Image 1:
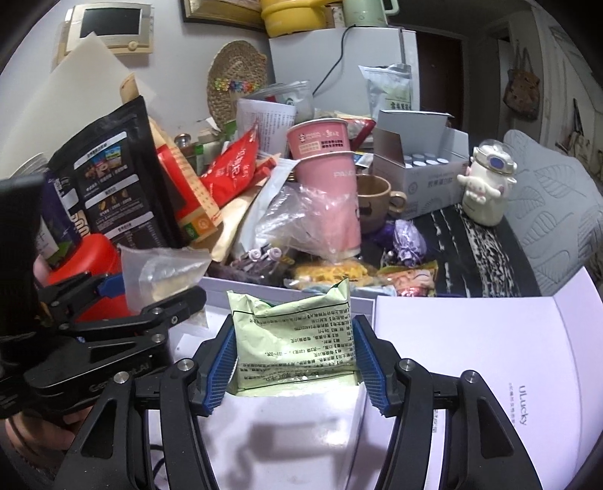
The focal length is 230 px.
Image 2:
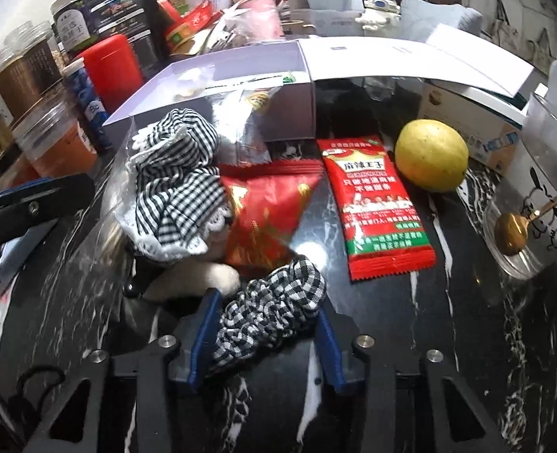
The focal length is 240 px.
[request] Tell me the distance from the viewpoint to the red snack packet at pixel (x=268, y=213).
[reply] 0.114 m
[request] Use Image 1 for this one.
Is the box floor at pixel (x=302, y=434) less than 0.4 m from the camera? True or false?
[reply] true
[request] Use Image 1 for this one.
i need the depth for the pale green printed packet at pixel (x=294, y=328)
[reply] 0.105 m
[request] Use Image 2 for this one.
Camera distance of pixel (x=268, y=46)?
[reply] 0.310 m
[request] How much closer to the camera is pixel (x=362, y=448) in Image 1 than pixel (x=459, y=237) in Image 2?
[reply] 0.032 m
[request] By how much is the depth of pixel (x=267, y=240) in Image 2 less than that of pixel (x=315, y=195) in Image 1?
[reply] 0.129 m
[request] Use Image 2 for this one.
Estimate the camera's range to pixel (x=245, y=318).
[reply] 0.104 m
